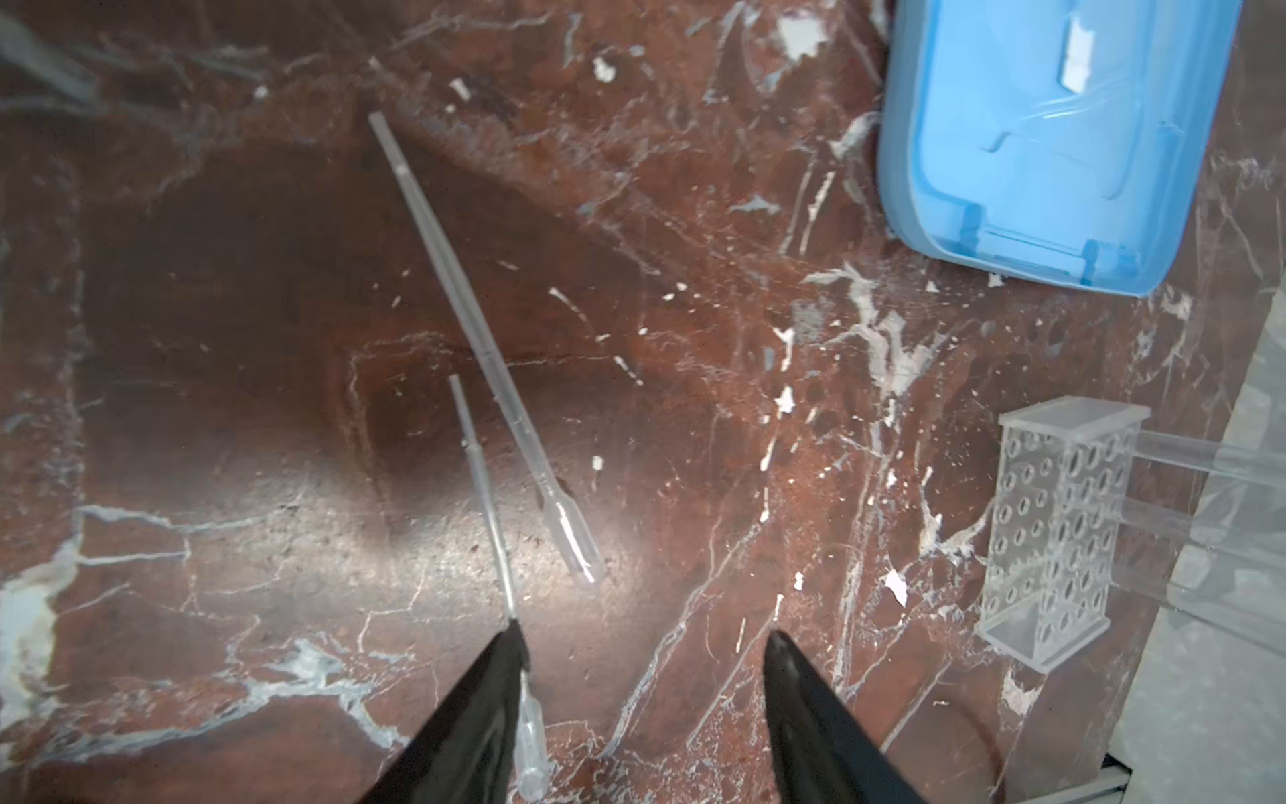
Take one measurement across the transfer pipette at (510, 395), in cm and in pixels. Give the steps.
Real size ~ 13.2 cm
Edge pixels: (415, 178), (593, 584)
Size in pixels = sqrt((593 - 415)**2 + (584 - 178)**2) = 443 px
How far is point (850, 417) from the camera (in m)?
0.204
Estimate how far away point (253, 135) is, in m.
0.105
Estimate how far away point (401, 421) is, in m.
0.129
